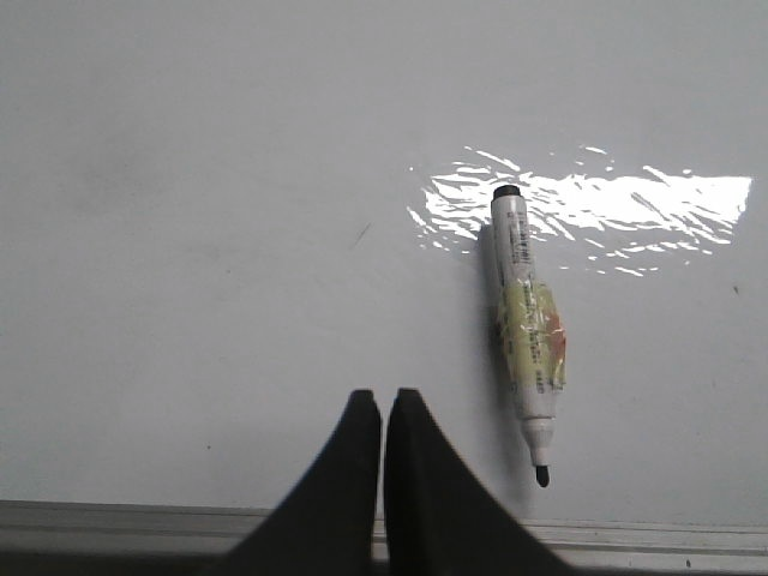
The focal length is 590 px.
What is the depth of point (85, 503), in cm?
24.2
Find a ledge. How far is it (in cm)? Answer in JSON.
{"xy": [121, 520], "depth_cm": 23.7}
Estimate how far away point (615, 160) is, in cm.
30.8
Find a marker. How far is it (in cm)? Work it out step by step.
Location: (527, 330)
Edges: (501, 187), (551, 424)
Span in the image = sqrt((551 - 501)**2 + (424 - 187)**2) = 242 px
True span ~ 10.6 cm
Distance = focal length * true span / span in the image = 590 * 10.6 / 242 = 25.8 cm
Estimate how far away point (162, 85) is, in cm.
32.2
